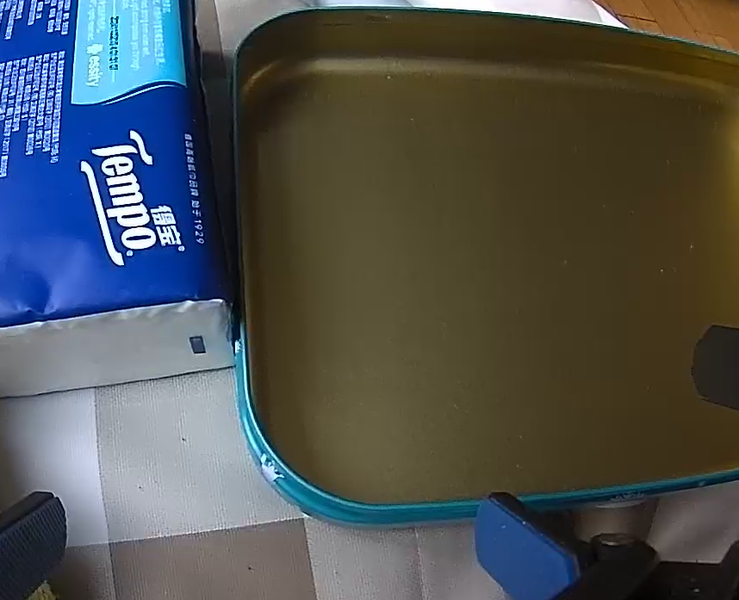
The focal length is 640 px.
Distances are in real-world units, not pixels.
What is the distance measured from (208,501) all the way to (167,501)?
13 millimetres

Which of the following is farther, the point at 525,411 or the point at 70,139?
the point at 525,411

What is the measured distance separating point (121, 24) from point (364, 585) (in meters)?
0.205

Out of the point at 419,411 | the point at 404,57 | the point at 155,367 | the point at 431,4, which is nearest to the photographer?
the point at 155,367

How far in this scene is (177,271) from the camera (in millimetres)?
160

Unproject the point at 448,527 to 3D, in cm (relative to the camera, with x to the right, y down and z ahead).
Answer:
(2.8, 7.4, 20.3)

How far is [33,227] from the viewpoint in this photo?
15.8 centimetres

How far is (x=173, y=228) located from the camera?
0.542 ft

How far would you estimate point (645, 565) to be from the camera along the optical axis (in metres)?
0.086

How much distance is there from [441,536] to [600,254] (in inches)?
5.22

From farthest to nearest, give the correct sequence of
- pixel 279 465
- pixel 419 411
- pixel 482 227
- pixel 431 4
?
1. pixel 431 4
2. pixel 482 227
3. pixel 419 411
4. pixel 279 465

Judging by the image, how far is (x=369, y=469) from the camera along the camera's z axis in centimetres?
20.4

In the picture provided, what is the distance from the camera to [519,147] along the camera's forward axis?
10.74 inches

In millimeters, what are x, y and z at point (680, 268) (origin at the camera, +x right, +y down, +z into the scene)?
(138, -16, 261)

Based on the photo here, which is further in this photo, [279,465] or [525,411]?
[525,411]

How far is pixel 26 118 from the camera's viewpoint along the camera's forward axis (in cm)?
17.3

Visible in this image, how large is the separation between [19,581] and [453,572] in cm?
14.2

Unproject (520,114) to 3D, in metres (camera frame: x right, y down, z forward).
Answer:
(0.071, -0.085, 0.282)

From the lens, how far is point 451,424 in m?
0.215

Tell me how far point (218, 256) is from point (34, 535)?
0.293 ft

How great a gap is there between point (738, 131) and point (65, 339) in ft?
1.117

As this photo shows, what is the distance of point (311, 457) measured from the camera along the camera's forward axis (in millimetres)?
202
